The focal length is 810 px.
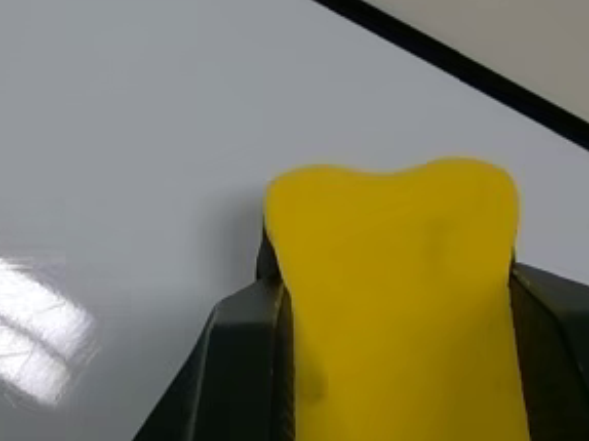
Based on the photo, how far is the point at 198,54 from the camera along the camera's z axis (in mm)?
130

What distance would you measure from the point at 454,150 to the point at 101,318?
0.198 feet

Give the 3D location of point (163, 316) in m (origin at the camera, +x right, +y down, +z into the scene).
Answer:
(-0.019, 0.014, 0.115)

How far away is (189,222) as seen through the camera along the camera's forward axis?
120 millimetres

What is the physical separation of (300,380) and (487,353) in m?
0.022

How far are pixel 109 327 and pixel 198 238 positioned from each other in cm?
1.8

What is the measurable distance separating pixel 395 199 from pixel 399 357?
22mm

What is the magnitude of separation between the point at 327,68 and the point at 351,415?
0.207 feet

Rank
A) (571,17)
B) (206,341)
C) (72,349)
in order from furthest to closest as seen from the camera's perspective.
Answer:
1. (571,17)
2. (72,349)
3. (206,341)

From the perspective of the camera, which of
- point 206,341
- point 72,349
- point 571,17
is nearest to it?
point 206,341

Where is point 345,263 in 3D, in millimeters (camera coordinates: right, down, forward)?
(6, 5, 99)

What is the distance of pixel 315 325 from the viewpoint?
0.310ft

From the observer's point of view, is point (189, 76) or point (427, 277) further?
point (189, 76)

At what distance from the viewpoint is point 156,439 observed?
0.071 m

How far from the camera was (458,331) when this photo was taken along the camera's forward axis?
9.4 centimetres

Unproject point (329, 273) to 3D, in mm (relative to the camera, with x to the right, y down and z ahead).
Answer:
(4, 6, 98)

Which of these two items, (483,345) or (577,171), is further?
(577,171)

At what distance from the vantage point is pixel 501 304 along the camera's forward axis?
0.314 feet

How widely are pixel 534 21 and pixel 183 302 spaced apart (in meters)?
0.081

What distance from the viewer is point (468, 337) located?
93mm

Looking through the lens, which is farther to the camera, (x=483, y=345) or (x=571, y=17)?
(x=571, y=17)

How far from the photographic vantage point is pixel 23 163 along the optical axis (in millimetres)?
121

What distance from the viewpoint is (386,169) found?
0.126 m
